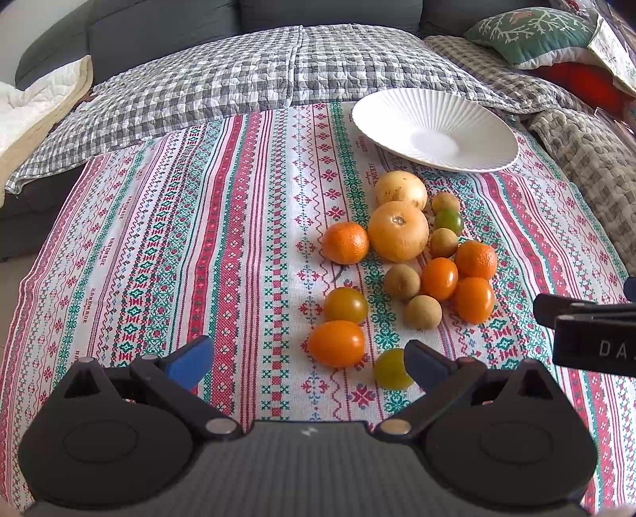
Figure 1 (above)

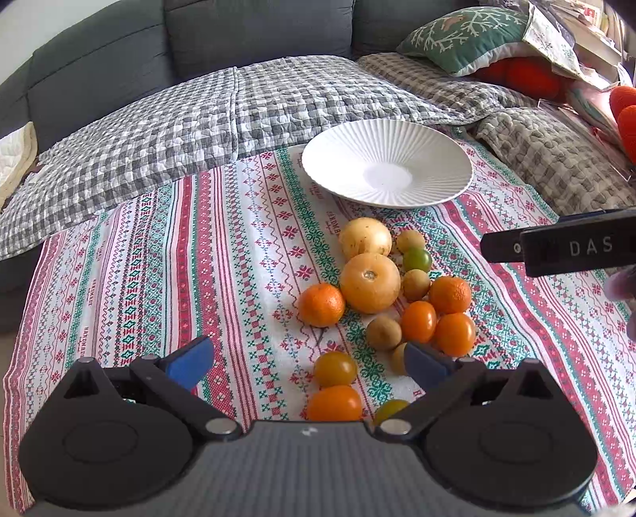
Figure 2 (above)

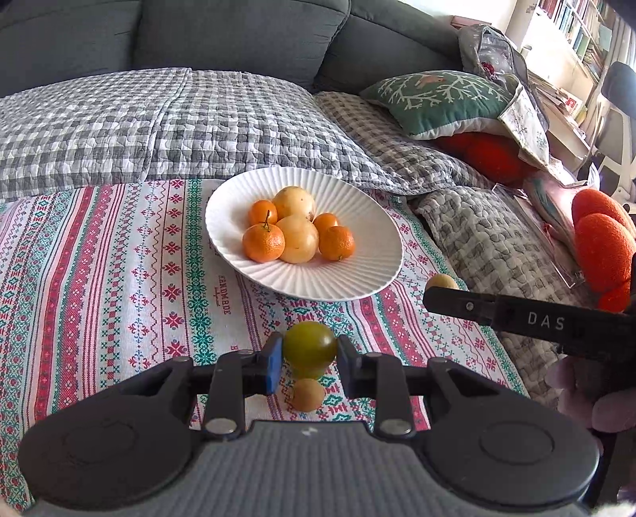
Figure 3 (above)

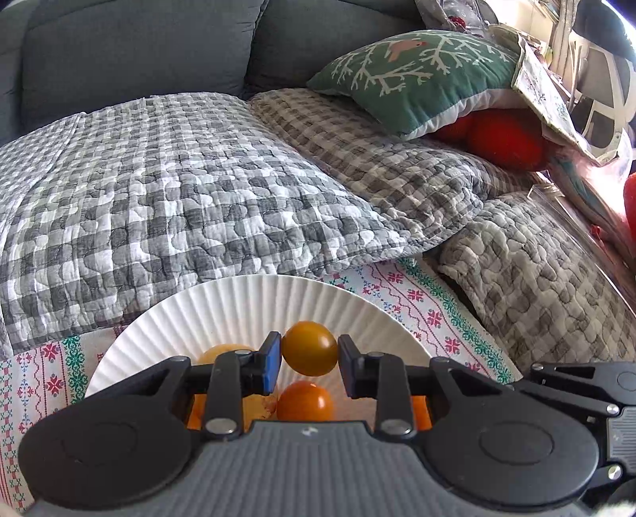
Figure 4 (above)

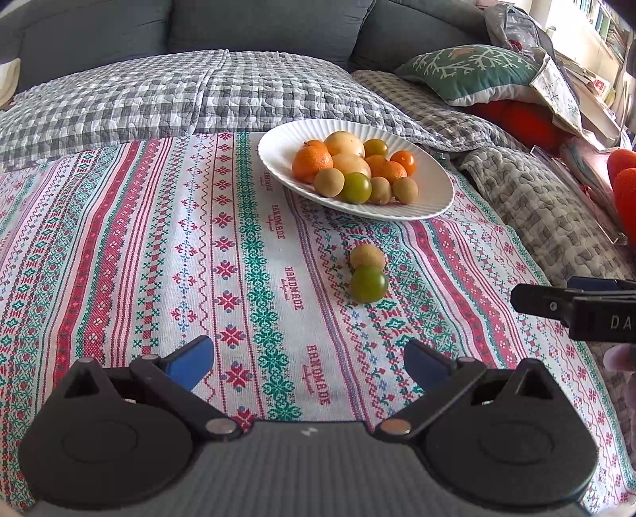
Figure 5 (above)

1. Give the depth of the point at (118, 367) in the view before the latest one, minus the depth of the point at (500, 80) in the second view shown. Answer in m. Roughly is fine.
-0.32
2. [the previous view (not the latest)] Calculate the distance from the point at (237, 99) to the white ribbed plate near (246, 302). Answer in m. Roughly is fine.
0.54
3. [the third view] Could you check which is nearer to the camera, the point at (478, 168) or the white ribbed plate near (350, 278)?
white ribbed plate near (350, 278)
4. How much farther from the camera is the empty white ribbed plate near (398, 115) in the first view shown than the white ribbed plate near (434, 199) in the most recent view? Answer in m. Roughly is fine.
0.07
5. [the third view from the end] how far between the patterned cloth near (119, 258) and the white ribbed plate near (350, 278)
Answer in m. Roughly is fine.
0.23
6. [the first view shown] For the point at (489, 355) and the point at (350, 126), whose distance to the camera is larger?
point at (350, 126)
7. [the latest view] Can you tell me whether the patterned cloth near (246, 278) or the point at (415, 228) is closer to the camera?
patterned cloth near (246, 278)
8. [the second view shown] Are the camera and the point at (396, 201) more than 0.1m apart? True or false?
True.
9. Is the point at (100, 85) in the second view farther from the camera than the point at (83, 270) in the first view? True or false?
True.
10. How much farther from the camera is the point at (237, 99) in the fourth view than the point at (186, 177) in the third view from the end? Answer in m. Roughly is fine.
0.19
